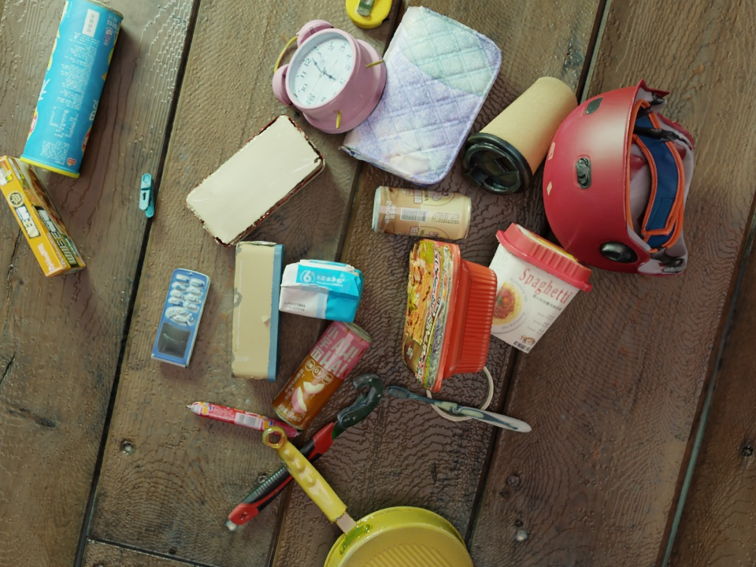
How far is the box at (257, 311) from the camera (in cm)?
89.7
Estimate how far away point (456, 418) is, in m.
0.925
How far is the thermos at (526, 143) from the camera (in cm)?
86.8
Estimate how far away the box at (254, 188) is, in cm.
89.1
